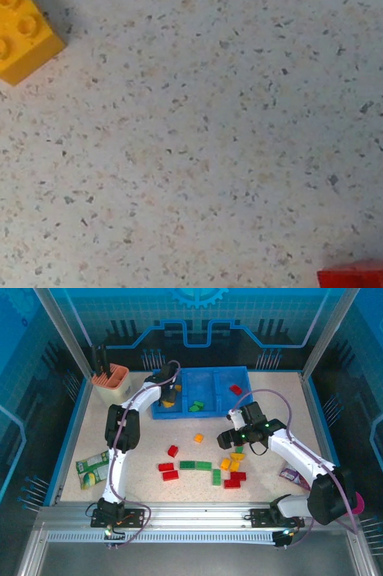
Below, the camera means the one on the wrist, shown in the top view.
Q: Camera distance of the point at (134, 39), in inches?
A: 9.0 in.
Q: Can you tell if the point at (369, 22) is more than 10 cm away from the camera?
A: yes
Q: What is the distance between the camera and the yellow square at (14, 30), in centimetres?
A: 21.3 cm, roughly.
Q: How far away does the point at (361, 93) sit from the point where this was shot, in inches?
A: Depth: 8.5 in.
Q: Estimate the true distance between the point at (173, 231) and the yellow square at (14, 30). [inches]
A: About 4.3 in.
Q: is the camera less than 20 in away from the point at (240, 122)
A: yes
